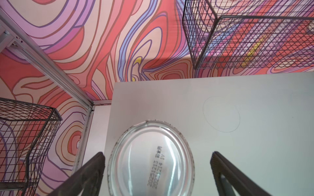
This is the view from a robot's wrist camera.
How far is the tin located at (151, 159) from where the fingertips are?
approx. 0.012 m
